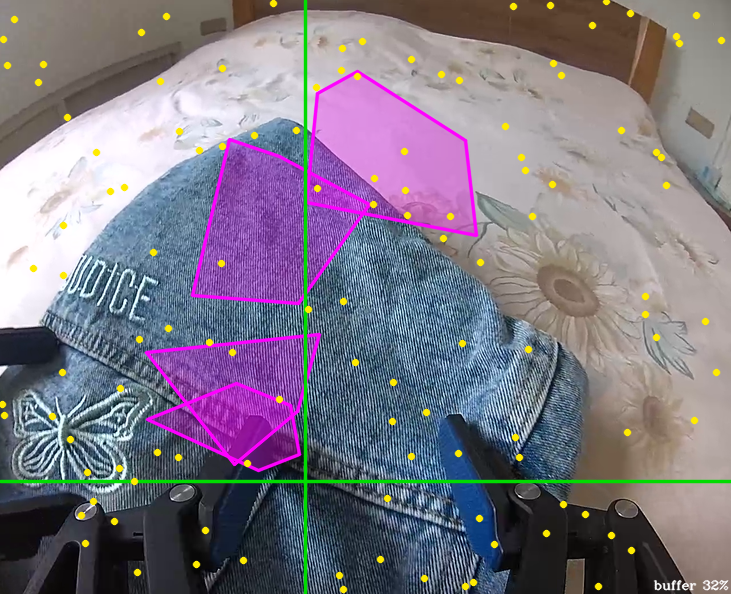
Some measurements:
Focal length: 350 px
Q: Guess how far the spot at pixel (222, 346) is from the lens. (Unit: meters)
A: 0.115
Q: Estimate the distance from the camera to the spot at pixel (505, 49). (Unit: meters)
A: 0.835
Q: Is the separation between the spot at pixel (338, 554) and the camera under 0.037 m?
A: No.
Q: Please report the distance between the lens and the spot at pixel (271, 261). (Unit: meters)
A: 0.134
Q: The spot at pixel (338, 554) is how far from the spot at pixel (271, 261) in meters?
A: 0.107
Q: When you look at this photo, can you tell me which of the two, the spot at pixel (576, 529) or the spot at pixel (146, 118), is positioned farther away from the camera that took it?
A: spot at pixel (146, 118)
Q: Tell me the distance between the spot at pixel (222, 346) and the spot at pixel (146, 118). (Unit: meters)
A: 0.658
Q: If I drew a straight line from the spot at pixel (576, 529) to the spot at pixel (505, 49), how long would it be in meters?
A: 1.201
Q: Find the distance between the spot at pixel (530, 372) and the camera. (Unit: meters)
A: 0.111
